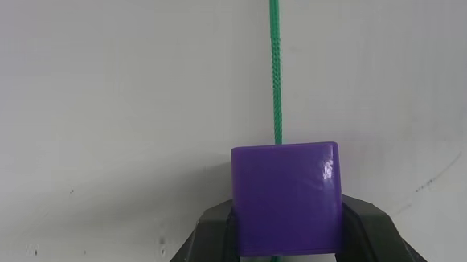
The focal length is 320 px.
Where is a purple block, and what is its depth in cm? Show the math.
Pixel: (285, 197)
Edges: (284, 145), (291, 255)
Apparent size = √((291 - 284)² + (255 - 145)²) = 110 px
Actual size ≈ 2.9 cm
Distance from the camera = focal length · actual size / apparent size = 320 · 2.9 / 110 = 8.4 cm
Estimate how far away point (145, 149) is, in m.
0.111
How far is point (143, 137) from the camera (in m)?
0.111
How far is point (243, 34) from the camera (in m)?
0.102
